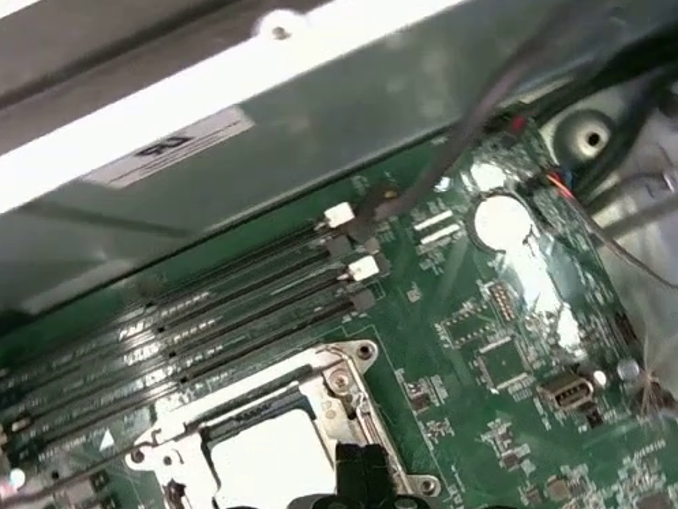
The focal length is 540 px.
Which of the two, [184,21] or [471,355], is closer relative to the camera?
[184,21]

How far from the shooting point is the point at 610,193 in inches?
8.65

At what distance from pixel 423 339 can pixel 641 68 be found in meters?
0.146

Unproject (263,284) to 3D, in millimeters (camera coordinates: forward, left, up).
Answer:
(203, 28, -11)

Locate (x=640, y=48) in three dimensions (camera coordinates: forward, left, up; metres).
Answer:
(0.217, -0.124, 0.085)

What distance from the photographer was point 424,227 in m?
0.205

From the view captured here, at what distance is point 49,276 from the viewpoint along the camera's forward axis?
167mm

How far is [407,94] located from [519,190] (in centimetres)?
8.7

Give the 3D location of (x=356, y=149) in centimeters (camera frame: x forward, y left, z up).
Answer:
(17.5, -0.6, 3.4)

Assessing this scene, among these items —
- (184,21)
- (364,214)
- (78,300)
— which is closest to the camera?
(184,21)

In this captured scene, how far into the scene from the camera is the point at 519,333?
204 mm

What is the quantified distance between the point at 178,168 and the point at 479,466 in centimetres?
15.9

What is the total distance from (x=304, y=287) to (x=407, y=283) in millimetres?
39

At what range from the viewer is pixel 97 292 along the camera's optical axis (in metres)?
0.205

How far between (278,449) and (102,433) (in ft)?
0.223

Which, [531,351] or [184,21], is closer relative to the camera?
[184,21]

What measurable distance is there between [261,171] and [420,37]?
0.064 m

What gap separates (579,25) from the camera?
0.343 feet

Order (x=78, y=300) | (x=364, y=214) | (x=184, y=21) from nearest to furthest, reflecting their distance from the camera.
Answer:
(x=184, y=21) → (x=364, y=214) → (x=78, y=300)

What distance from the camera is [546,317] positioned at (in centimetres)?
20.4

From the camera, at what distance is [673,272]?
0.218 m

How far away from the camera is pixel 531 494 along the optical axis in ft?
0.665
